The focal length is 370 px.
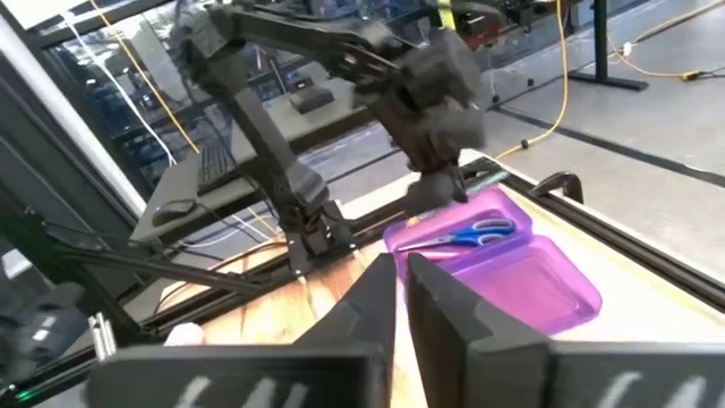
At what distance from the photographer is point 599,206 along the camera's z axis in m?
1.778

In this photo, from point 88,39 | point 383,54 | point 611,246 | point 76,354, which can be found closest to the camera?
point 383,54

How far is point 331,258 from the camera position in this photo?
0.665 meters

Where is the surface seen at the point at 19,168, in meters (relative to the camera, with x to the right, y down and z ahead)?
(-2.309, -0.233, 2.394)

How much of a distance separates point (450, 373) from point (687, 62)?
3687 mm

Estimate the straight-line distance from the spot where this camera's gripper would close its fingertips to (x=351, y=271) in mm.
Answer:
539

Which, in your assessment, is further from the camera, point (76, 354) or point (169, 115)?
point (169, 115)

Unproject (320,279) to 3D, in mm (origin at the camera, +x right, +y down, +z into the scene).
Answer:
(-88, 134, 649)

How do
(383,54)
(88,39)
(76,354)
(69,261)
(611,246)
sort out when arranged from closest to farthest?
(383,54), (611,246), (69,261), (76,354), (88,39)

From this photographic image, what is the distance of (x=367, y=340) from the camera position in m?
0.059

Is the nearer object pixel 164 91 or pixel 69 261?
pixel 69 261

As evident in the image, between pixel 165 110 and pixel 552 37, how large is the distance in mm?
3795

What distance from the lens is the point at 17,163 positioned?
94.17 inches

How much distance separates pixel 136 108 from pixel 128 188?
2.307ft

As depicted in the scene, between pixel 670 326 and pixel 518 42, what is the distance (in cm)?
386.0

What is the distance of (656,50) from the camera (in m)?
3.084

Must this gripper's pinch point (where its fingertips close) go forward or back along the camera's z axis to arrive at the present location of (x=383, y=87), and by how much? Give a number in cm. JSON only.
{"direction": "forward", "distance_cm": 32.9}

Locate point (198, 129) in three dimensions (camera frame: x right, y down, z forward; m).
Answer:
(-1.585, -0.685, 3.386)

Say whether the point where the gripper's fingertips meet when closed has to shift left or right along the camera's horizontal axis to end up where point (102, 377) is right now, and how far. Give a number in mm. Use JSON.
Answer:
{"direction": "left", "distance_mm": 36}

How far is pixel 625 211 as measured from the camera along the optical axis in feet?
5.590

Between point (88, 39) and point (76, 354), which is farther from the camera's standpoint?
point (88, 39)

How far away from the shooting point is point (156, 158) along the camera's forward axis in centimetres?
333.0

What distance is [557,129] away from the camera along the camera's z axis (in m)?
2.551

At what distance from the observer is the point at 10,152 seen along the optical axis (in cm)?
237.2

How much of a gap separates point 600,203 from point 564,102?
1.387 metres

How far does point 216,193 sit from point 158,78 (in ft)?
8.962

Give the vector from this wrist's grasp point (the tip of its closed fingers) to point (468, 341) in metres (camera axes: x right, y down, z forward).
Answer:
(0.005, 0.004, -0.051)
